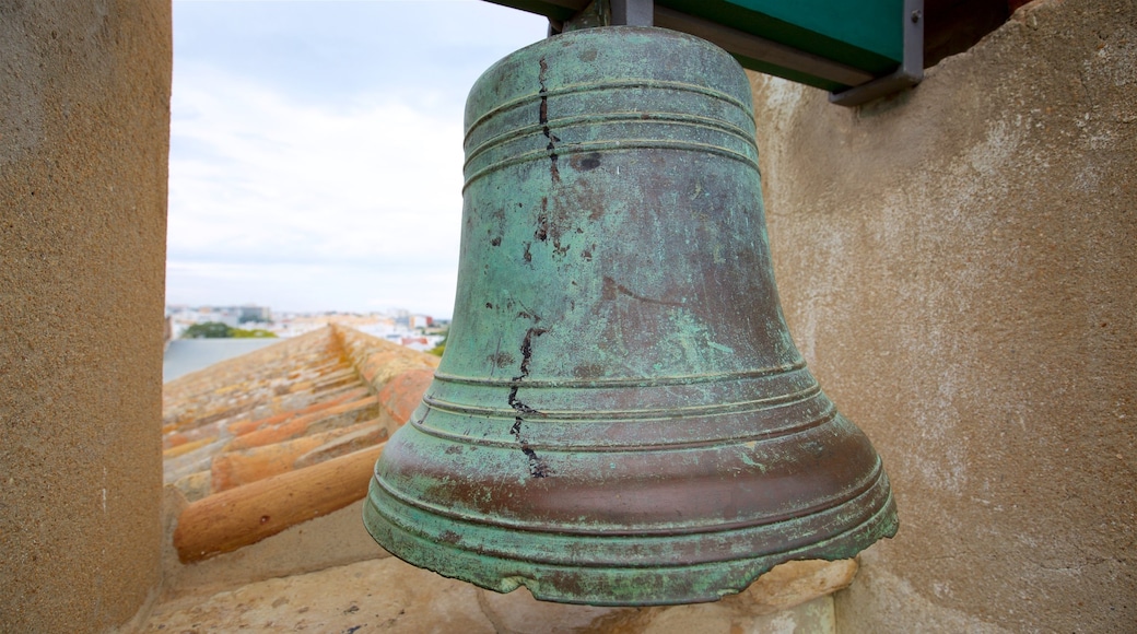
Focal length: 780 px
How long is the bronze bell please?
a: 36.2cm b: 60.0cm
b
